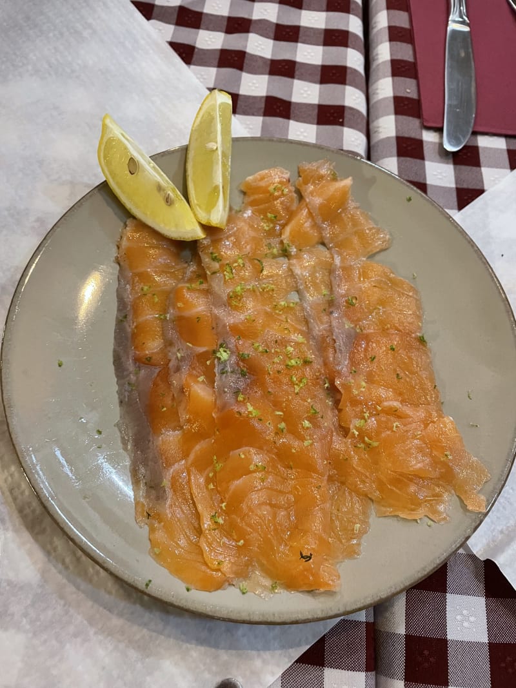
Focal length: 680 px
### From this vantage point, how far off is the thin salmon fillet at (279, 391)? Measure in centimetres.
Estimated at 31.9 centimetres.

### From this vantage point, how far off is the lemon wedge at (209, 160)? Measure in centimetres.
Estimated at 35.7 centimetres.

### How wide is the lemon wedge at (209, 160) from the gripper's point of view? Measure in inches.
About 0.9 inches across.

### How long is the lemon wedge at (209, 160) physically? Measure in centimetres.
My estimate is 7.1 centimetres.

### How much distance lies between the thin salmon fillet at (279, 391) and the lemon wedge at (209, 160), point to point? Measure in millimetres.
Close to 129 millimetres.

